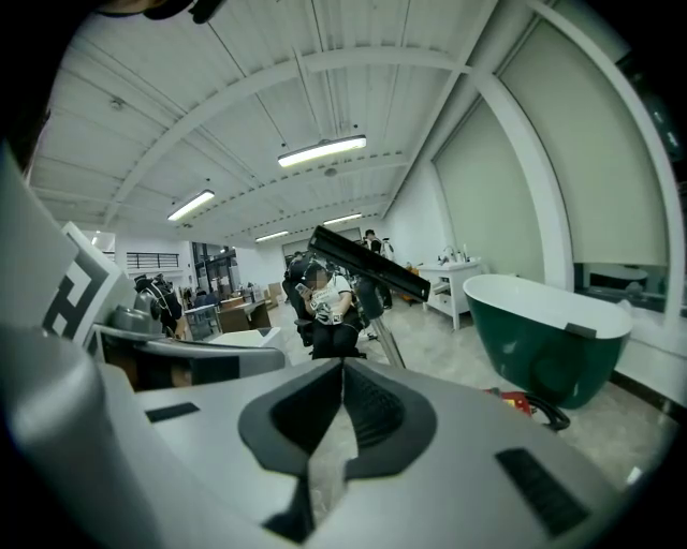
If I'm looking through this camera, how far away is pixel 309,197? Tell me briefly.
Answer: Roughly 12.4 feet from the viewpoint.
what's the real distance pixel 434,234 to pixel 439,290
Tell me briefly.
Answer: Estimated: 4.7 feet.
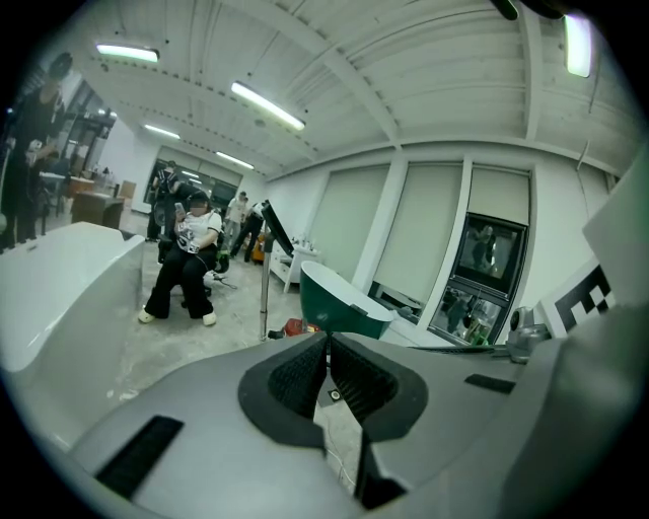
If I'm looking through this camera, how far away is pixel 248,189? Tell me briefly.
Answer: Roughly 15.6 feet from the viewpoint.
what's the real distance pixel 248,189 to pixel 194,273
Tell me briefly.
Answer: Estimated: 15.6 feet.
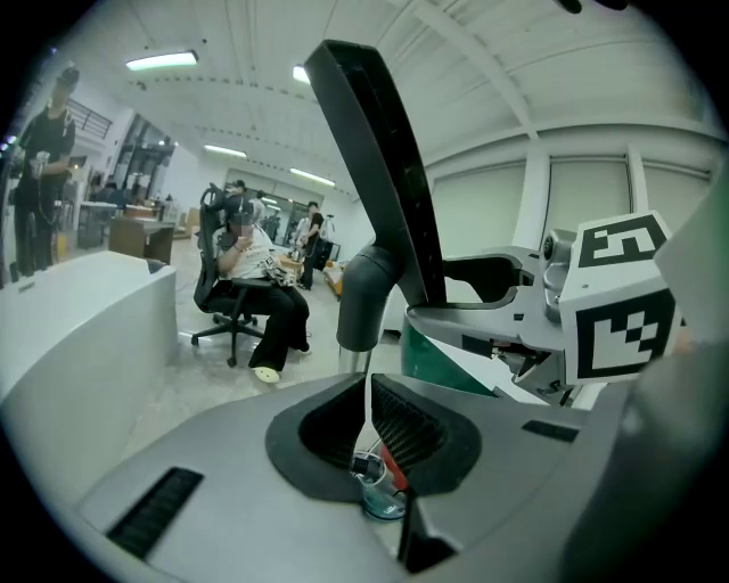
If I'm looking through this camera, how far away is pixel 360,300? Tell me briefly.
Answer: Roughly 0.4 feet from the viewpoint.
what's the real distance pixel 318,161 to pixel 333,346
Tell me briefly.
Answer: Estimated: 14.3 feet.
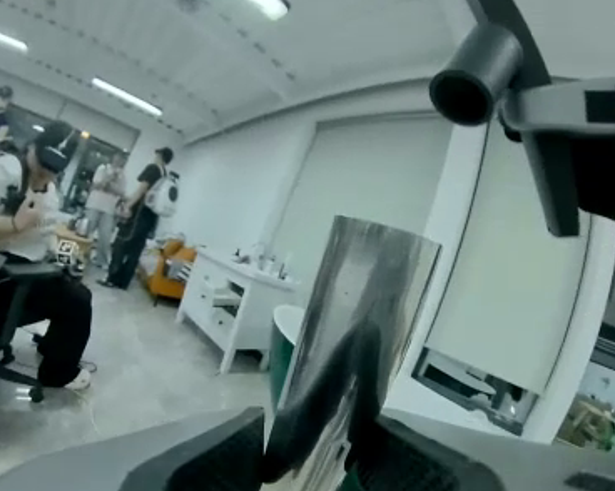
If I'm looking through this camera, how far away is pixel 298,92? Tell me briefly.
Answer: Roughly 9.2 feet from the viewpoint.
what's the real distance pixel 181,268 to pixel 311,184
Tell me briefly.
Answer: Estimated: 5.3 feet.
